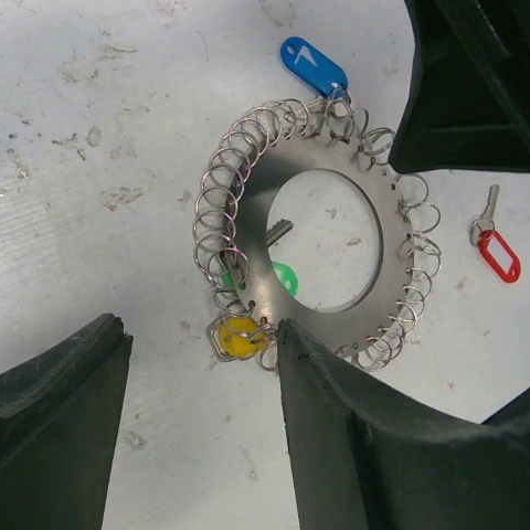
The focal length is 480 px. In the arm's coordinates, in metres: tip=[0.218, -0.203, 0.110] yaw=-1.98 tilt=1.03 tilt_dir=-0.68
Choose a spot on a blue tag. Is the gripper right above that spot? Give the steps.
Blue tag: pixel (305, 60)
Where the gripper would land: (124, 319)
Offset right in the picture ≈ 0.103 m
Offset up in the picture ≈ 0.156 m
Picture right, in the arm's axes = (cos(yaw), sin(yaw)) = (cos(-1.98), sin(-1.98)) = (-0.398, -0.917)
Picture up, in the arm's axes = (-sin(yaw), cos(yaw)) = (0.917, -0.398)
Move = offset right · picture right + offset up · picture up = 0.103 · (-0.398, -0.917) + 0.156 · (0.917, -0.398) = (0.102, -0.157) m
Target = tip + move = (0.218, -0.203) + (0.102, -0.157) = (0.320, -0.360) m
Distance to move = √(0.102² + (-0.157)²) = 0.187 m
Lined up (within 0.02 m)? 0.187 ≥ 0.02, so no
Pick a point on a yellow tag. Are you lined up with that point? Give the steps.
Yellow tag: pixel (240, 326)
Where the gripper would land: (124, 319)
Offset right in the picture ≈ 0.061 m
Offset up in the picture ≈ -0.003 m
Picture right, in the arm's axes = (cos(yaw), sin(yaw)) = (cos(-1.98), sin(-1.98)) = (-0.398, -0.917)
Picture up, in the arm's axes = (-sin(yaw), cos(yaw)) = (0.917, -0.398)
Move = offset right · picture right + offset up · picture up = 0.061 · (-0.398, -0.917) + (-0.003) · (0.917, -0.398) = (-0.027, -0.055) m
Target = tip + move = (0.218, -0.203) + (-0.027, -0.055) = (0.191, -0.258) m
Distance to move = √((-0.027)² + (-0.055)²) = 0.061 m
Lined up (within 0.02 m)? 0.061 ≥ 0.02, so no
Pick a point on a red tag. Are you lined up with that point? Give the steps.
Red tag: pixel (496, 251)
Where the gripper would land: (124, 319)
Offset right in the picture ≈ 0.270 m
Offset up in the picture ≈ 0.051 m
Picture right, in the arm's axes = (cos(yaw), sin(yaw)) = (cos(-1.98), sin(-1.98)) = (-0.398, -0.917)
Picture up, in the arm's axes = (-sin(yaw), cos(yaw)) = (0.917, -0.398)
Move = offset right · picture right + offset up · picture up = 0.270 · (-0.398, -0.917) + 0.051 · (0.917, -0.398) = (-0.061, -0.268) m
Target = tip + move = (0.218, -0.203) + (-0.061, -0.268) = (0.157, -0.471) m
Distance to move = √((-0.061)² + (-0.268)²) = 0.275 m
Lined up (within 0.02 m)? 0.275 ≥ 0.02, so no
